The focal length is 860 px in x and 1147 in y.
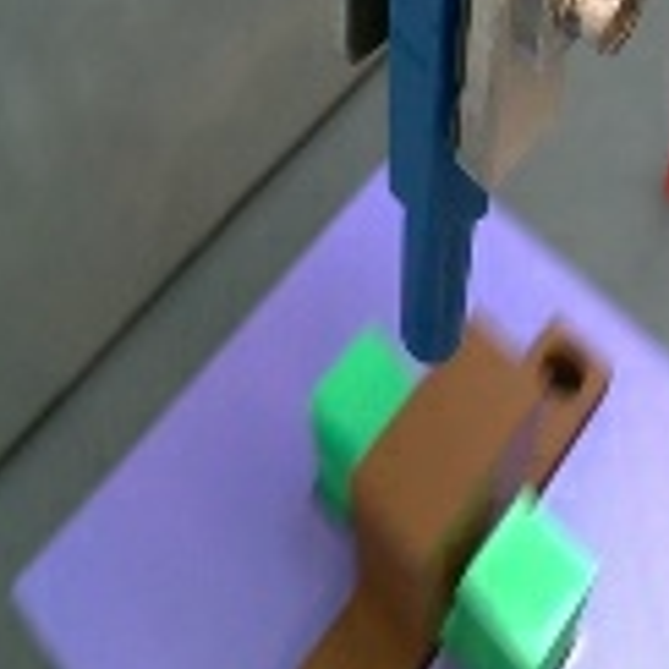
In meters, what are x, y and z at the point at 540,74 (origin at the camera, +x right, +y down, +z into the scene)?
(0.032, -0.030, 0.130)

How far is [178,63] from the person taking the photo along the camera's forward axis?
1.458 feet

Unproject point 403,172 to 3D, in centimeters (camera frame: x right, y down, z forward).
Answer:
(1.3, -2.3, 16.1)

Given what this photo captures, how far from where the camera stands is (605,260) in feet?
1.455

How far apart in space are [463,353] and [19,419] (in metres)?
0.242

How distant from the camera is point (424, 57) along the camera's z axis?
0.450 ft

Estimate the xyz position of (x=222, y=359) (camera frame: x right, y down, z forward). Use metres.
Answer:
(-0.047, 0.007, 0.372)

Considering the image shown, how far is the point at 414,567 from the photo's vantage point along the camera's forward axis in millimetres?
255

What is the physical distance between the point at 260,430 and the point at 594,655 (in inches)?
5.67

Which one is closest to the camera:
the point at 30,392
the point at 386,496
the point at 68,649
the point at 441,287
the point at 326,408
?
the point at 441,287

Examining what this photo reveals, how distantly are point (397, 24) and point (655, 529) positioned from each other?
238mm

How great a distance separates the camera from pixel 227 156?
46.2cm

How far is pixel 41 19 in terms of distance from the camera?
40.9 cm

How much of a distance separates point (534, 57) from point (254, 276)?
0.344 meters

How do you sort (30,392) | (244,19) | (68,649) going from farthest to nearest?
(244,19) > (30,392) > (68,649)

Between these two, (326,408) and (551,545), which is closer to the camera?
(551,545)

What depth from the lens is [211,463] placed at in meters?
0.352

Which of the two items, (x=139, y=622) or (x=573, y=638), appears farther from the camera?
(x=139, y=622)

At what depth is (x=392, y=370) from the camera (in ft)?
0.986

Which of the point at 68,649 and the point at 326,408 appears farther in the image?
the point at 68,649

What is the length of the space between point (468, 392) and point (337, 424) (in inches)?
1.96

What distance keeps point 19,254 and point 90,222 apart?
0.035m

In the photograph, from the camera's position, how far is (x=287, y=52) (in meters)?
0.475
